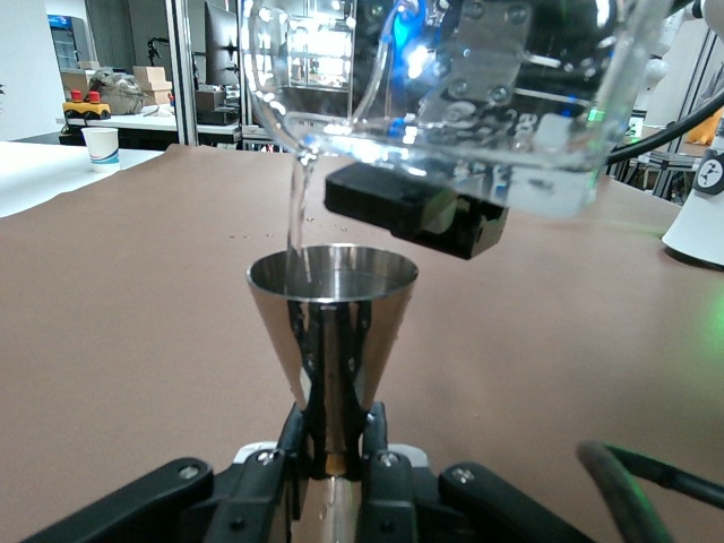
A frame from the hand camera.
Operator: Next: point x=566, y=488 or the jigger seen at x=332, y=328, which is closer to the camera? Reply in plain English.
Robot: The jigger seen at x=332, y=328 is closer to the camera.
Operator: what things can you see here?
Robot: metal jigger, clear pitcher, gripper, paper cup, boxes, cables
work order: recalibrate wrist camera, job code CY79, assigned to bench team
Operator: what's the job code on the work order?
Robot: CY79
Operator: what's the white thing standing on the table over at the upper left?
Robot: a paper cup
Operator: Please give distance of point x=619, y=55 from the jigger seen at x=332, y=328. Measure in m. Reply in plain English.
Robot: I'd say 0.10 m.
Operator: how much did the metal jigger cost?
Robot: can't tell from the photo
